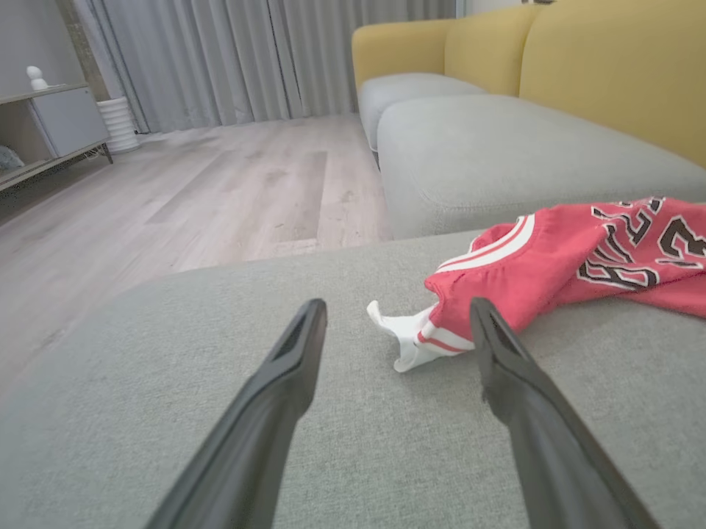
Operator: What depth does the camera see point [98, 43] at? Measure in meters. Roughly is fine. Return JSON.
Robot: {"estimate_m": 3.03}
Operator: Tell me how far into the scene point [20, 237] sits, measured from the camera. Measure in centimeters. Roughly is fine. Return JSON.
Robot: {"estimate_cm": 159}
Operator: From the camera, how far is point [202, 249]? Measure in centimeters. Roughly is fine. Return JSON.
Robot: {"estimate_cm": 128}
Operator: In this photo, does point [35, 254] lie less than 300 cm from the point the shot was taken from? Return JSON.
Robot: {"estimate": true}
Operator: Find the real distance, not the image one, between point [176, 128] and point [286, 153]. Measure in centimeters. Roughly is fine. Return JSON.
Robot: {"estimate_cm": 172}
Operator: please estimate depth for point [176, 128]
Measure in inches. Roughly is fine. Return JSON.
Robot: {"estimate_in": 135}
